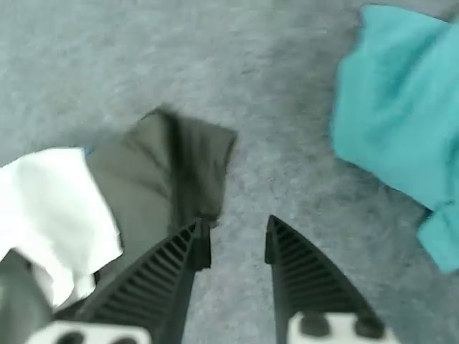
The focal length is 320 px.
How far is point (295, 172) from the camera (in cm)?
26.8
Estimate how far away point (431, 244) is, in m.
0.25
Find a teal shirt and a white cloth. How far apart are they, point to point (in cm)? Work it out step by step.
Teal shirt: pixel (396, 121), depth ~ 24.7 cm
White cloth: pixel (58, 221), depth ~ 22.1 cm
Difference across the image ~ 25.4 cm
Depth difference = 24.7 - 22.1 = 2.6 cm
Distance = sqrt(difference across the image**2 + depth difference**2) = sqrt(25.4**2 + 2.6**2) = 25.5 cm
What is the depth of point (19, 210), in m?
0.21
